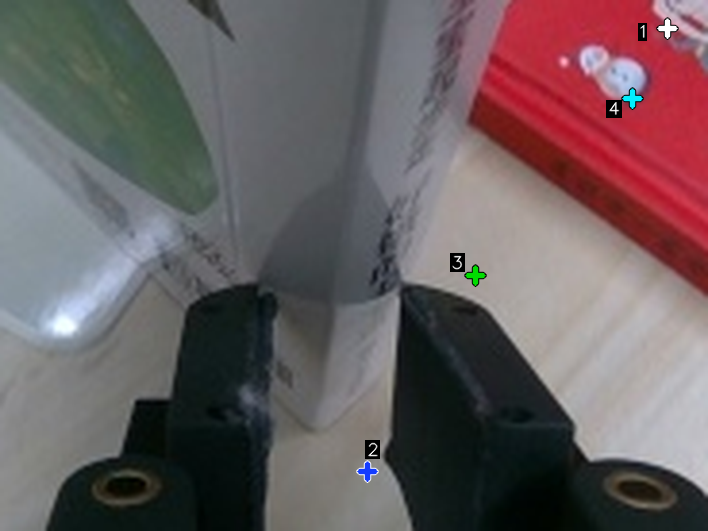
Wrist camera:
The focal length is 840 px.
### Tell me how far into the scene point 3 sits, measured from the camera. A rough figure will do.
Somewhere near 0.16 metres.

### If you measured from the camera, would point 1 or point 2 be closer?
That's point 2.

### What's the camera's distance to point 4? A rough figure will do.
It's 0.16 metres away.

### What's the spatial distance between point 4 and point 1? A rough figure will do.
My estimate is 0.02 metres.

